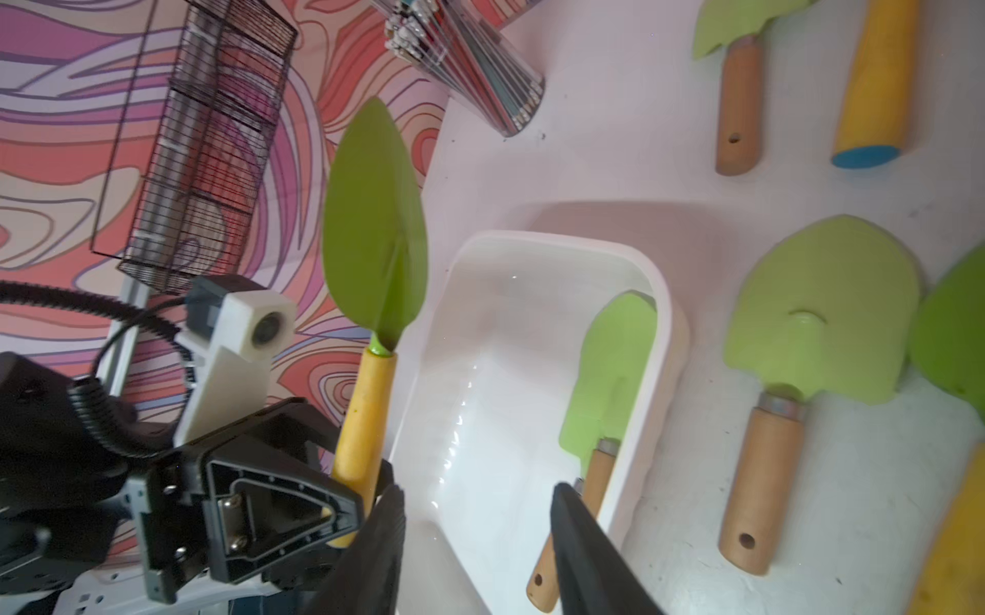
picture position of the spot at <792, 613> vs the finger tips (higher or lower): Lower
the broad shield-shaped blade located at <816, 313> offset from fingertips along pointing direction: 10.4cm
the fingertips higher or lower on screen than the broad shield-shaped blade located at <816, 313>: Lower
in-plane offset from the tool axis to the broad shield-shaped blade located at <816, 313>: Right by 18.4cm and up by 0.2cm
